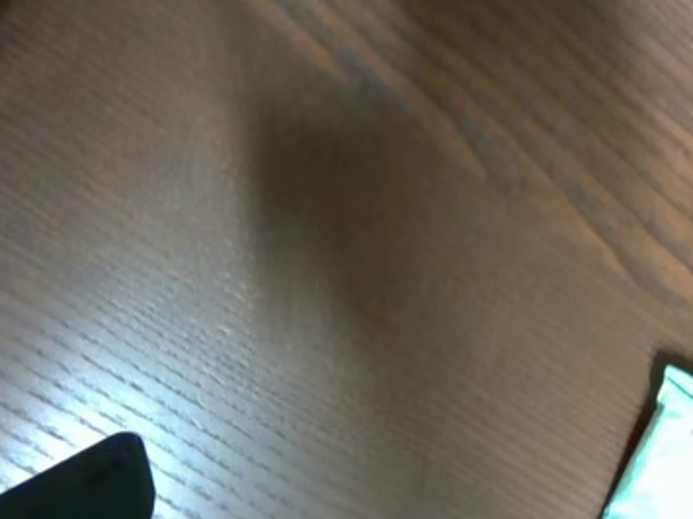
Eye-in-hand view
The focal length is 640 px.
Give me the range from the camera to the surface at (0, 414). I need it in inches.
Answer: 8.8 inches
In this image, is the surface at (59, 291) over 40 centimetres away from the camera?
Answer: no
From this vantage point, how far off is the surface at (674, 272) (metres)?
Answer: 0.252 metres
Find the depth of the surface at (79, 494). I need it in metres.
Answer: 0.087 metres
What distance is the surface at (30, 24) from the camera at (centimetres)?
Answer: 22.2 centimetres
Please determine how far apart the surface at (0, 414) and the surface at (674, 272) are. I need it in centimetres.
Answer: 25.4 centimetres
